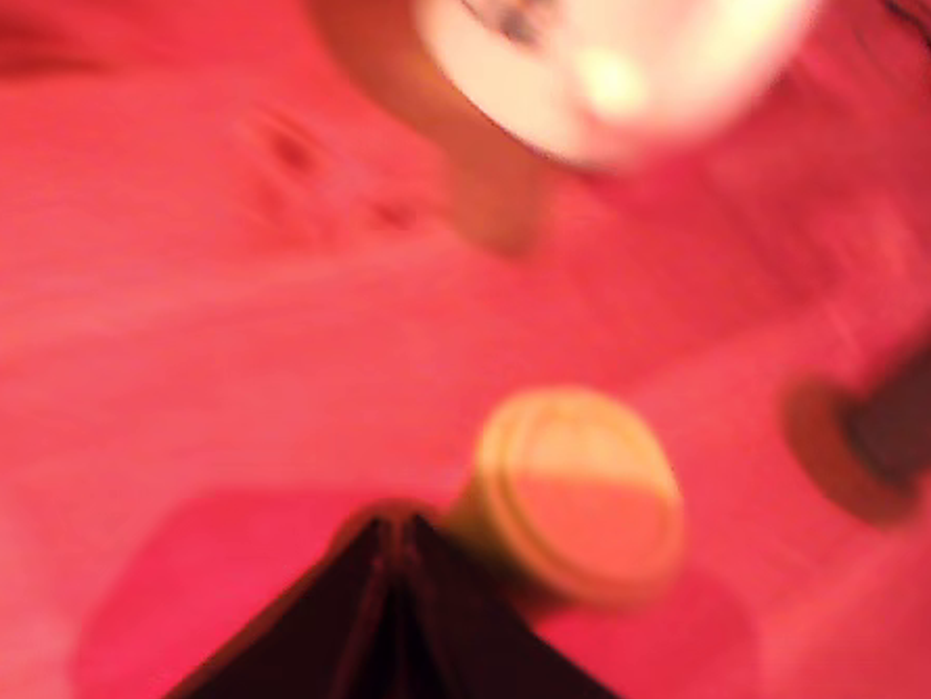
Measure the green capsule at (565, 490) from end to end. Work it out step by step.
Real size ≈ 2.8 cm
Opposite edges: (473, 453), (685, 538)
Apparent size = √((685 − 473)² + (538 − 453)²) = 228 px
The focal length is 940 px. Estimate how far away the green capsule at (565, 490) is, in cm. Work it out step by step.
Depth = focal length × real size ÷ apparent size = 940 × 2.8 ÷ 228 = 11.5 cm
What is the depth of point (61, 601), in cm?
11.9
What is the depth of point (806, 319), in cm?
23.1
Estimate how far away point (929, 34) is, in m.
0.40
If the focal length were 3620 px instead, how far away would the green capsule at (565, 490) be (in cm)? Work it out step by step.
Depth = focal length × real size ÷ apparent size = 3620 × 2.8 ÷ 228 = 44.5 cm
